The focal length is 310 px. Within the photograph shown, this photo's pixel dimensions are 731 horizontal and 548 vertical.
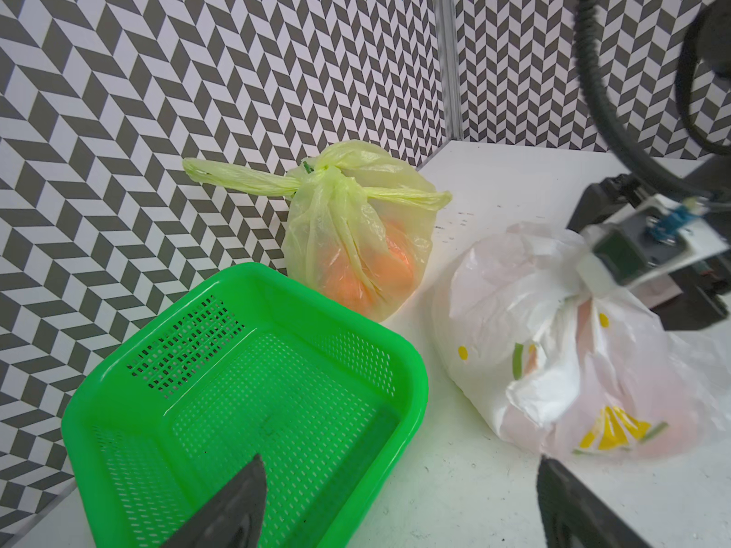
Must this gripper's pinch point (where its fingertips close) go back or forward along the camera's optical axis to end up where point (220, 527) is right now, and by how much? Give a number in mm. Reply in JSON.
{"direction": "back", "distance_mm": 25}

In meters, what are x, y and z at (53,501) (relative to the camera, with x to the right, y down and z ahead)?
(-0.399, 0.273, 0.403)

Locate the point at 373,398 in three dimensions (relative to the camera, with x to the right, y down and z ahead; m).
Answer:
(0.011, 0.140, 0.358)

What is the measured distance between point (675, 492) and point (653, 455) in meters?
0.03

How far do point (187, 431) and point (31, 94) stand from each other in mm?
371

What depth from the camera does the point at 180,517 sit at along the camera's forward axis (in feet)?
0.97

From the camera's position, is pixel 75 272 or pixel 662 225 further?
pixel 75 272

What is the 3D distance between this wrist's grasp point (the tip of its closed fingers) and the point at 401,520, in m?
0.24

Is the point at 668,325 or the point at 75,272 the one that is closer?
the point at 668,325

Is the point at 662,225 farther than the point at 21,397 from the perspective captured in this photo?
No

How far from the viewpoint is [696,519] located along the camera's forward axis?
0.21 m

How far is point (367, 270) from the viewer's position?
0.39 m

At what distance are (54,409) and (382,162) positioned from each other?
49.3 centimetres

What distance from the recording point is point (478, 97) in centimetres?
72.3

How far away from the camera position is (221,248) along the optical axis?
48.2cm

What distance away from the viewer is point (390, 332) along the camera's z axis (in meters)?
0.30

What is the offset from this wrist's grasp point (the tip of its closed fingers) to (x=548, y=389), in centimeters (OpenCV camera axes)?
(13.0, 2.5, 12.4)

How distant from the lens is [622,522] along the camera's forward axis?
6.1 cm

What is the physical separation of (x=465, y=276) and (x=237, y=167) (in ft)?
0.98

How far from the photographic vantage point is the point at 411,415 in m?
0.25

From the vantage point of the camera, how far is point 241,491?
2.98 inches

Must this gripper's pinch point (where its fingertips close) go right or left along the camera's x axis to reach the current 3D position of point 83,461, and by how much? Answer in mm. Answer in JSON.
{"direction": "left", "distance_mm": 270}

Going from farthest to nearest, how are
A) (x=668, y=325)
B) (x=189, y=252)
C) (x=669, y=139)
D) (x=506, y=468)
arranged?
(x=669, y=139) > (x=189, y=252) > (x=506, y=468) > (x=668, y=325)

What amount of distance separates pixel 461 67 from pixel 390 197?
19.83 inches

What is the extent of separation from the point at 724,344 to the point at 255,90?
24.87 inches

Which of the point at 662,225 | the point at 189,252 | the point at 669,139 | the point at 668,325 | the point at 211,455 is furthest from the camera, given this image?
the point at 669,139

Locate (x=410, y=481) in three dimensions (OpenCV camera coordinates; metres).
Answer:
(0.044, 0.193, 0.291)
